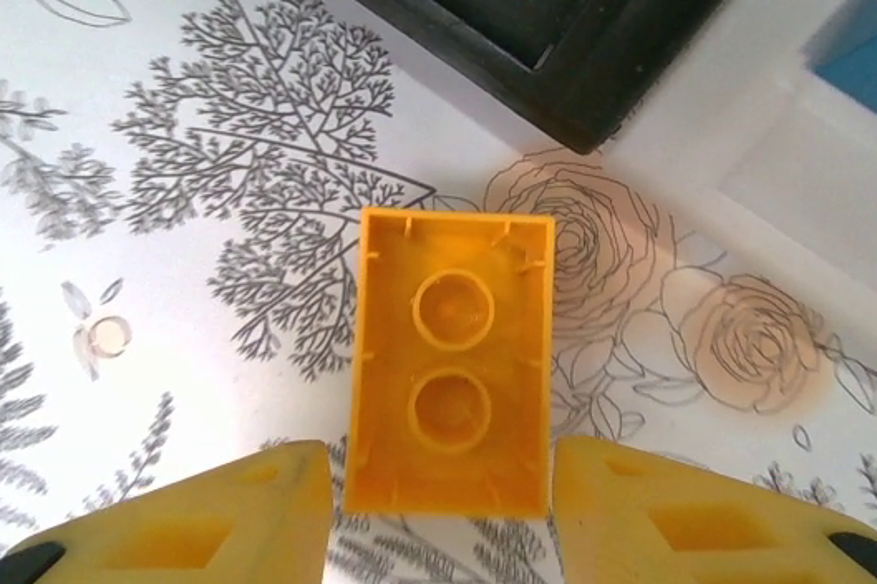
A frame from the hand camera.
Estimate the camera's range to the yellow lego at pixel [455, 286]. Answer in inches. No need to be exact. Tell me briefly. From the lens, the yellow lego at pixel [455, 286] is about 4in away.
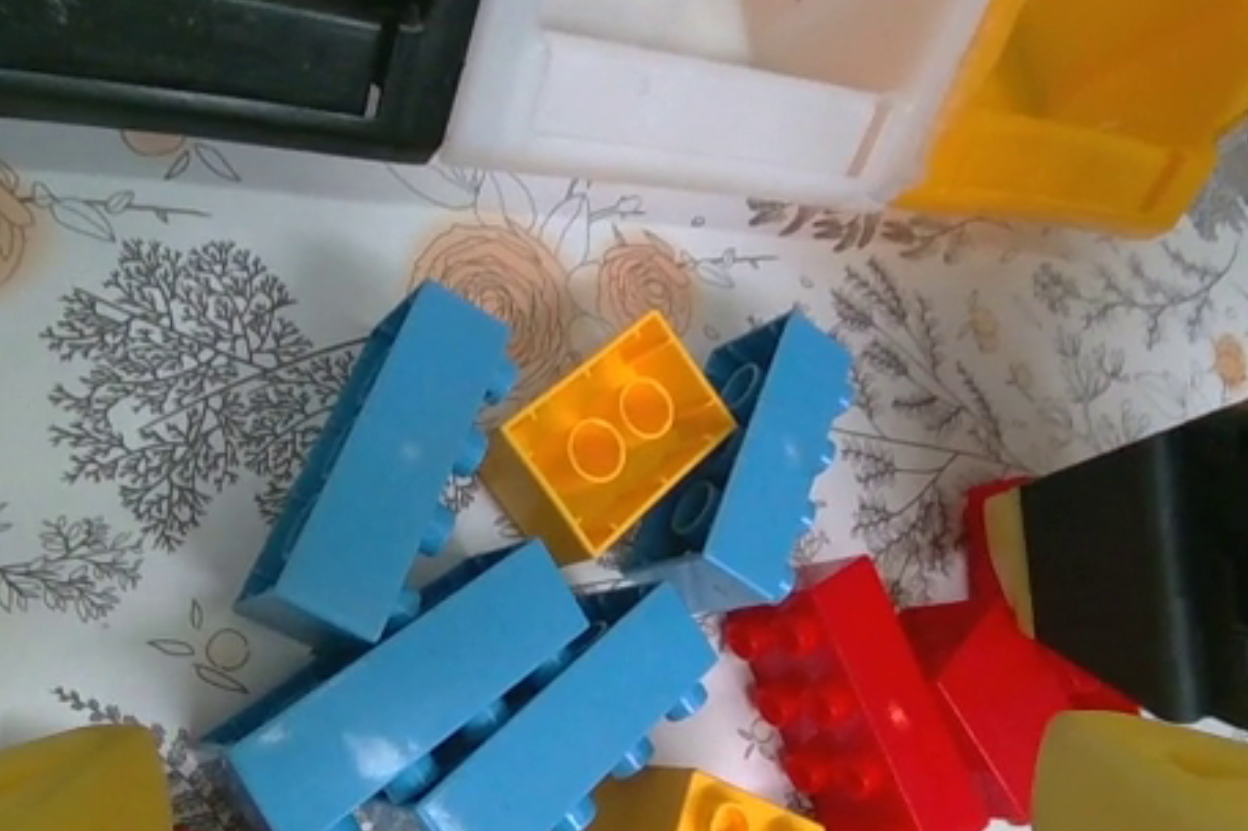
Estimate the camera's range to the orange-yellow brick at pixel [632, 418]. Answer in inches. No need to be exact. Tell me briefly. From the lens, the orange-yellow brick at pixel [632, 418] is about 9in away.
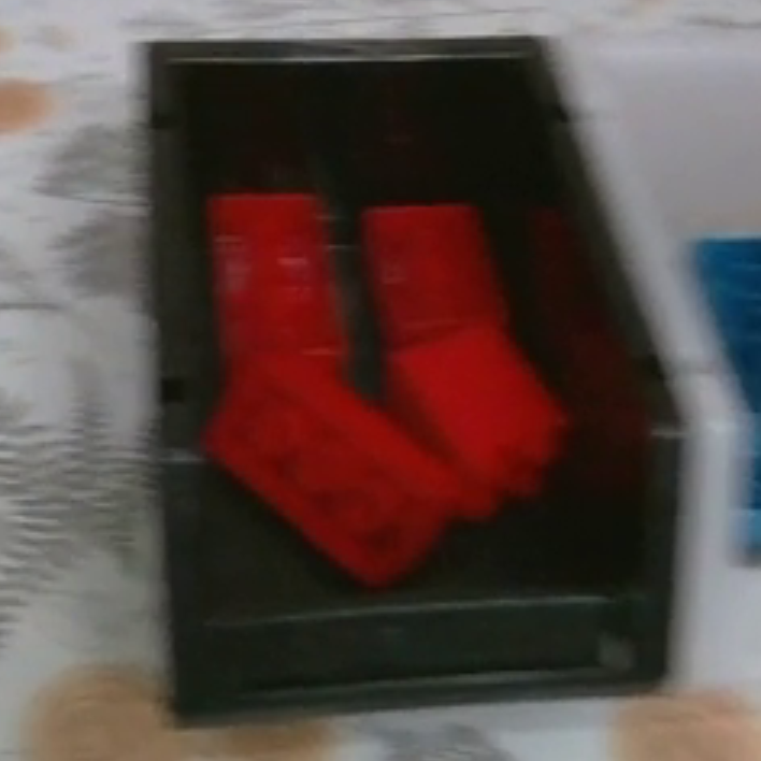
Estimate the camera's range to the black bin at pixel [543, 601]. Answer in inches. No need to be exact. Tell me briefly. From the lens, the black bin at pixel [543, 601] is about 11in away.
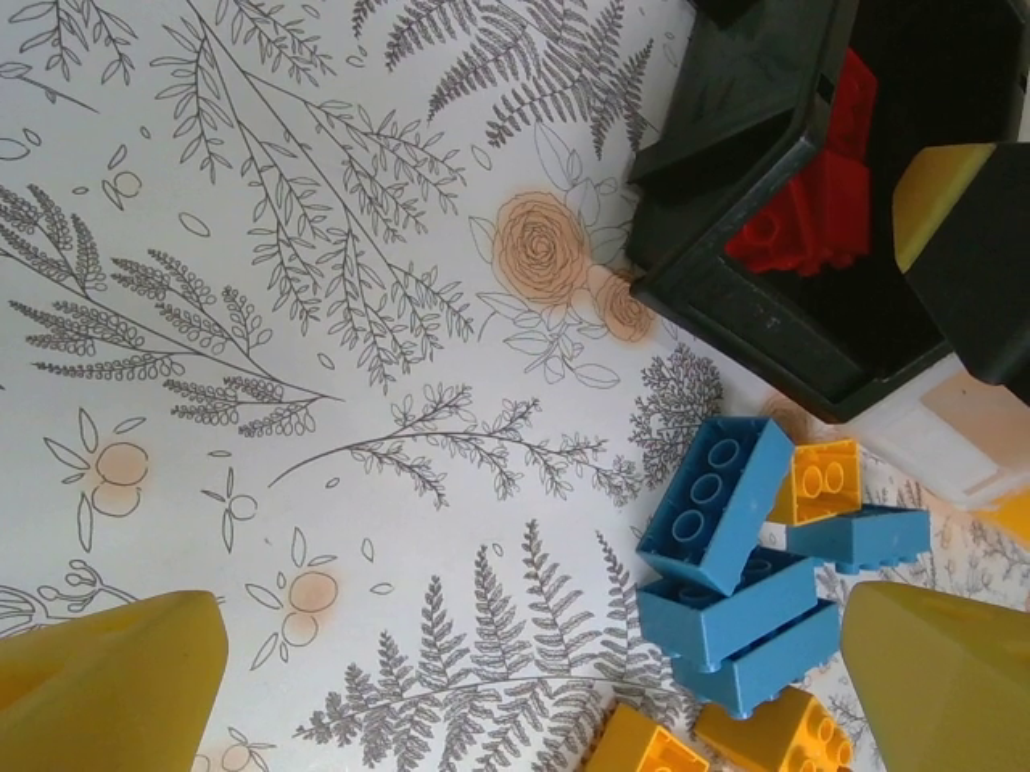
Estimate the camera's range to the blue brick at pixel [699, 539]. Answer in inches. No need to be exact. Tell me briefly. From the lens, the blue brick at pixel [699, 539] is about 9in away.
